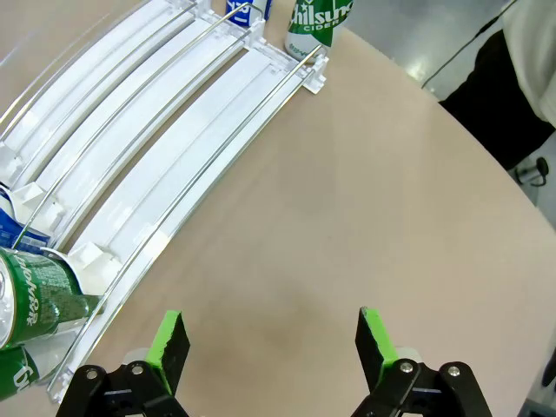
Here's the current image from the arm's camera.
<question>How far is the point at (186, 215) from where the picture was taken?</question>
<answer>roughly 0.253 m</answer>
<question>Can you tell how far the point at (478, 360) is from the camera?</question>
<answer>roughly 0.276 m</answer>
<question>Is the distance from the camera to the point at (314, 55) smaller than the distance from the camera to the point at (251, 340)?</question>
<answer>no</answer>
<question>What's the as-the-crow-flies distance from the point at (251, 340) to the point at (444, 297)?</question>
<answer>roughly 0.194 m</answer>
